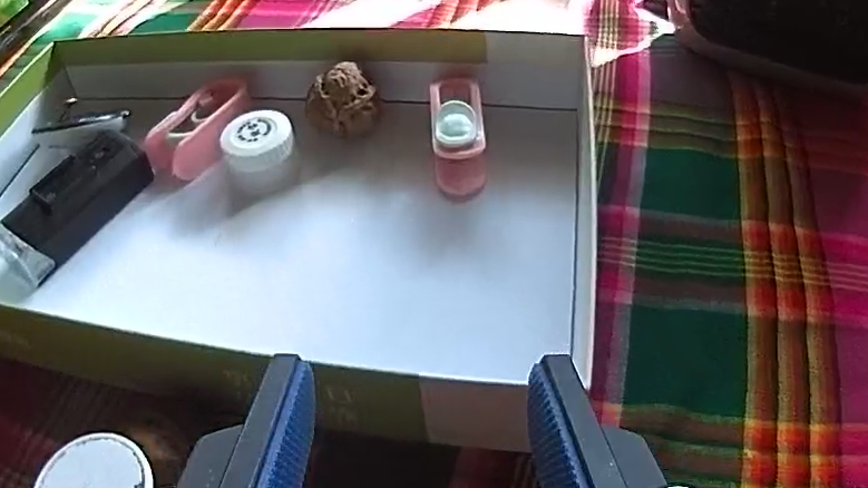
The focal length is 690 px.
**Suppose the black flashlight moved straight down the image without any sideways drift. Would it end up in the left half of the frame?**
yes

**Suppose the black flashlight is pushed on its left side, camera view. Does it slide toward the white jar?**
yes

